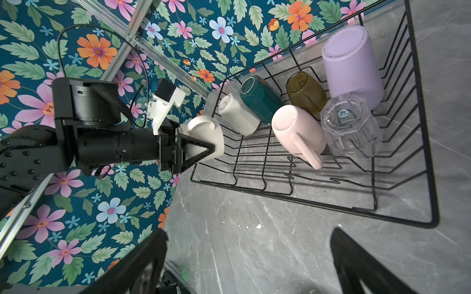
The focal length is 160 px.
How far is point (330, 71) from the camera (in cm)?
26.1
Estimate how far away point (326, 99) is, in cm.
36.6
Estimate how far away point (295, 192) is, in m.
0.365
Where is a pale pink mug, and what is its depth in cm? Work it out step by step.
Position in the image: (298, 132)
Edges: (277, 110), (320, 153)
Apparent size = sqrt((320 - 277)**2 + (153 - 110)**2) = 61 px
Physical size ~ 11.4 cm
Depth = focal length * physical size / apparent size = 160 * 11.4 / 61 = 29.9 cm
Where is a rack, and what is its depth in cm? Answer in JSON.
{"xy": [383, 188], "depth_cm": 26.9}
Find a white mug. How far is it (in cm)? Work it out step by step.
Position in the image: (236, 113)
Edges: (222, 99), (254, 131)
Apparent size = sqrt((254 - 222)**2 + (131 - 99)**2) = 45 px
Physical size ~ 12.7 cm
Depth = focal length * physical size / apparent size = 160 * 12.7 / 45 = 45.2 cm
